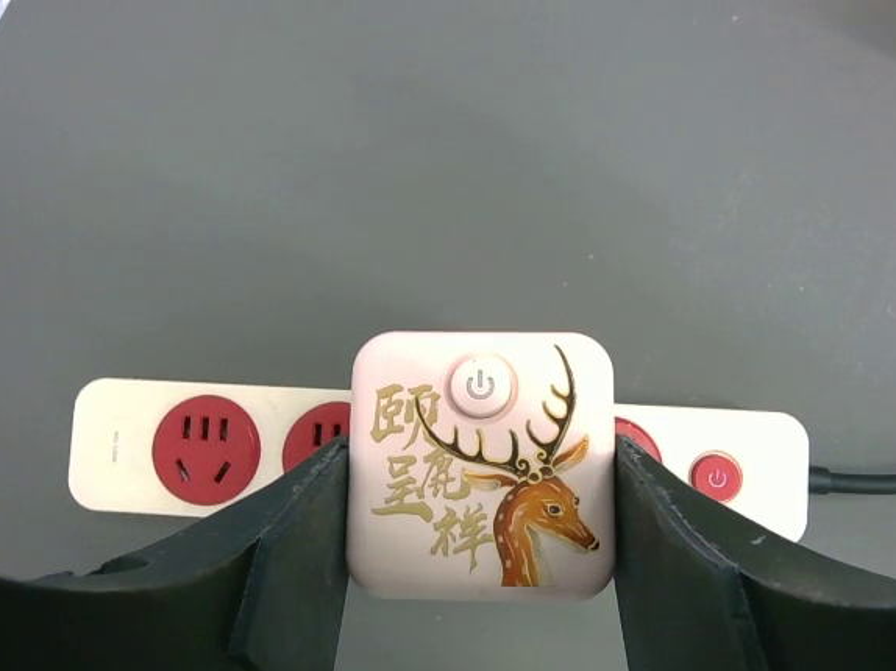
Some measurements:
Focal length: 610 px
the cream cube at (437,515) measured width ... 54 mm
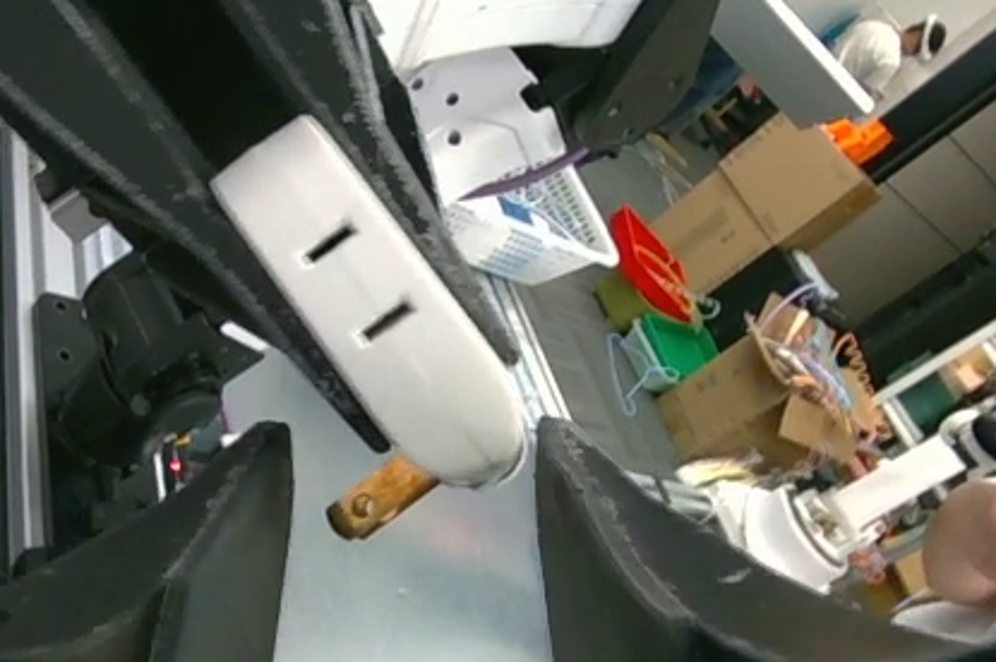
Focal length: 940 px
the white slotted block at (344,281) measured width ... 17 mm
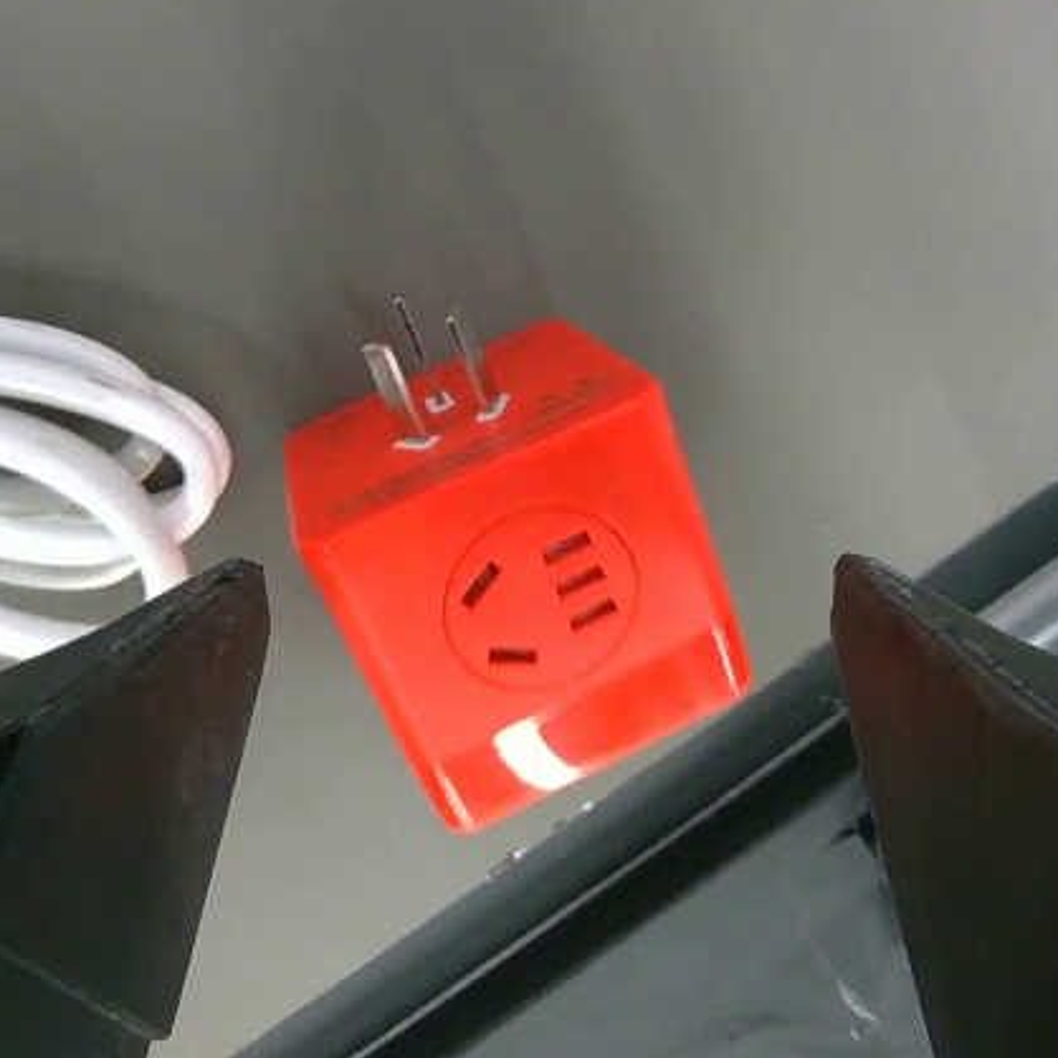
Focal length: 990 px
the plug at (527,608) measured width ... 58 mm
